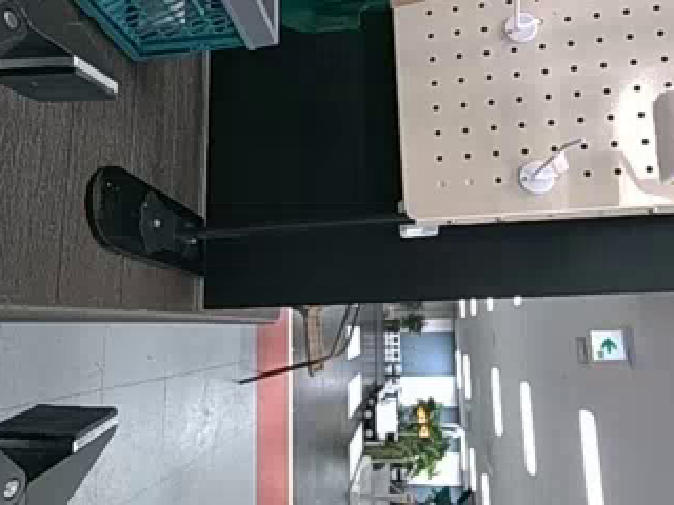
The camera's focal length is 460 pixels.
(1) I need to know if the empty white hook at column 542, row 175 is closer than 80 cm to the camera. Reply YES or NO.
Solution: YES.
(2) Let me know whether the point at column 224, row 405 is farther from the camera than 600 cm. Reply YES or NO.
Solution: NO.
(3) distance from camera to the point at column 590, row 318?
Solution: 381 cm.
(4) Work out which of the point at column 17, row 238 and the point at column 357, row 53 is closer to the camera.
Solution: The point at column 17, row 238.
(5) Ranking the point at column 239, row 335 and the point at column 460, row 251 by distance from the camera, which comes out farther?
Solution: The point at column 239, row 335.
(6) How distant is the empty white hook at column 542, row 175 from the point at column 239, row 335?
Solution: 246 cm.
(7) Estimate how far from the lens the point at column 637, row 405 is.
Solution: 347 cm.
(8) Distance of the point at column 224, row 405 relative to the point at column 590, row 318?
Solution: 305 cm.
